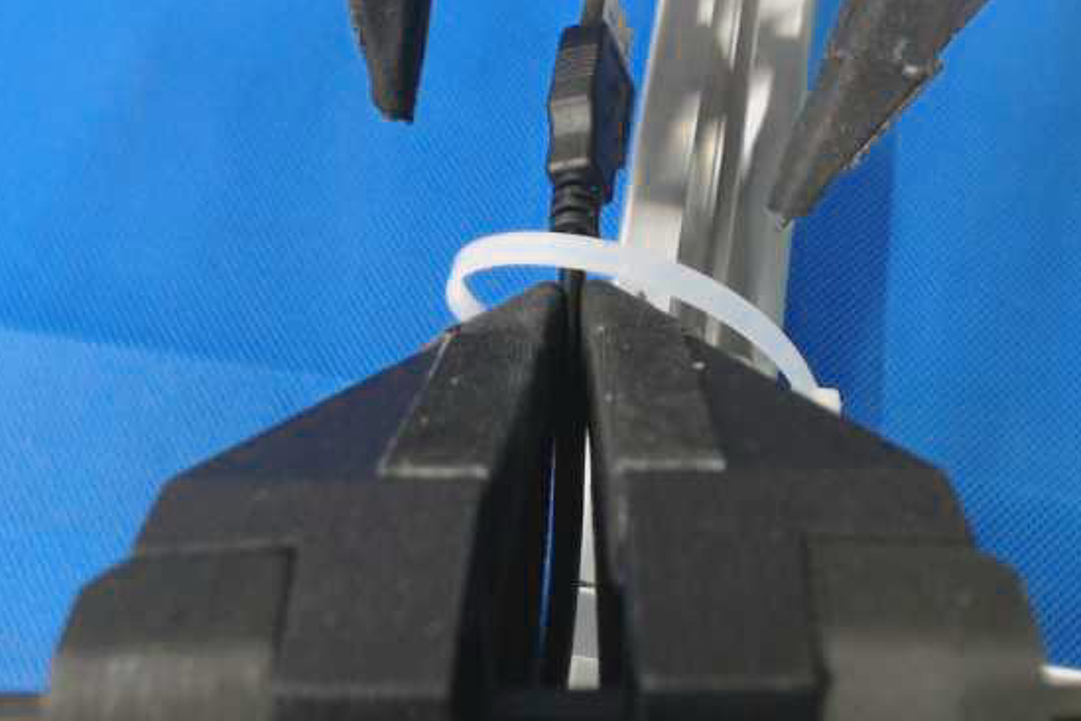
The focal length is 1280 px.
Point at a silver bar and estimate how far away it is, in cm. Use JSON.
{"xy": [725, 89], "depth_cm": 23.0}
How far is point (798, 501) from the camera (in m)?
0.081
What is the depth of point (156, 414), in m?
0.234
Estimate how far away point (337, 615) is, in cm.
7.0
